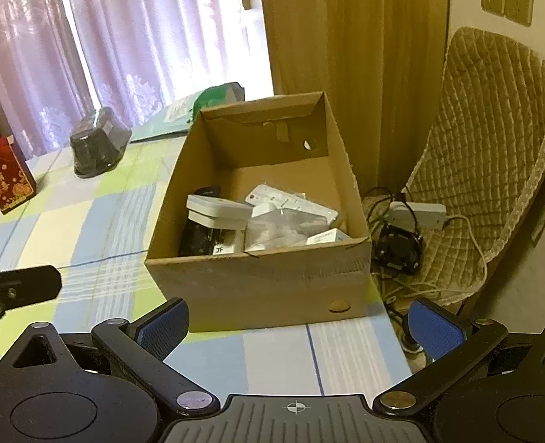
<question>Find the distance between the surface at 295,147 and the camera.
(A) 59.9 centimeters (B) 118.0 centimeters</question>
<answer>A</answer>
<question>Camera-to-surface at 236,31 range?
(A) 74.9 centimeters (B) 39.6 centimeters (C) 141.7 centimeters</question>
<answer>C</answer>
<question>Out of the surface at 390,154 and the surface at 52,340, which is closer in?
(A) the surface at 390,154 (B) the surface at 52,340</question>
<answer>B</answer>
